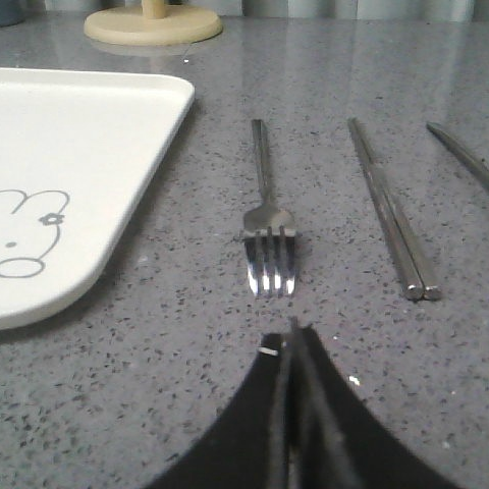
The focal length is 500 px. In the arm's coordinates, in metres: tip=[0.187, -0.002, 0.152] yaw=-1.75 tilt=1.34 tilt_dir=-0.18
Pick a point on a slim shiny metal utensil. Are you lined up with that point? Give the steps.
Slim shiny metal utensil: pixel (416, 274)
Where the gripper would land if it went straight down: (299, 486)
Offset right in the image: about 0.052 m
Offset up in the image: about 0.090 m
Image right, in the arm's axes = (cos(yaw), sin(yaw)) = (cos(-1.75), sin(-1.75)) = (-0.178, -0.984)
Image up, in the arm's axes = (-sin(yaw), cos(yaw)) = (0.984, -0.178)
Move = offset right * image right + offset up * image up = 0.052 * (-0.178, -0.984) + 0.090 * (0.984, -0.178) = (0.079, -0.067) m
Goal = tip + move = (0.187, -0.002) + (0.079, -0.067) = (0.266, -0.069) m
Distance to move = sqrt(0.079^2 + (-0.067)^2) = 0.104 m
Lined up (within 0.02 m)? 0.104 >= 0.02, so no
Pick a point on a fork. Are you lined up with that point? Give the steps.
Fork: pixel (269, 224)
Where the gripper would land if it went straight down: (299, 486)
Offset right in the image: about -0.011 m
Offset up in the image: about 0.116 m
Image right, in the arm's axes = (cos(yaw), sin(yaw)) = (cos(-1.75), sin(-1.75)) = (-0.178, -0.984)
Image up, in the arm's axes = (-sin(yaw), cos(yaw)) = (0.984, -0.178)
Move = offset right * image right + offset up * image up = -0.011 * (-0.178, -0.984) + 0.116 * (0.984, -0.178) = (0.116, -0.010) m
Goal = tip + move = (0.187, -0.002) + (0.116, -0.010) = (0.303, -0.012) m
Distance to move = sqrt(0.116^2 + (-0.010)^2) = 0.116 m
Lined up (within 0.02 m)? 0.116 >= 0.02, so no
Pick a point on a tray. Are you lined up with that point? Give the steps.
Tray: pixel (63, 150)
Where the gripper would land if it went straight down: (299, 486)
Offset right in the image: about -0.138 m
Offset up in the image: about 0.206 m
Image right, in the arm's axes = (cos(yaw), sin(yaw)) = (cos(-1.75), sin(-1.75)) = (-0.178, -0.984)
Image up, in the arm's axes = (-sin(yaw), cos(yaw)) = (0.984, -0.178)
Move = offset right * image right + offset up * image up = -0.138 * (-0.178, -0.984) + 0.206 * (0.984, -0.178) = (0.227, 0.099) m
Goal = tip + move = (0.187, -0.002) + (0.227, 0.099) = (0.414, 0.097) m
Distance to move = sqrt(0.227^2 + 0.099^2) = 0.248 m
Lined up (within 0.02 m)? 0.248 >= 0.02, so no
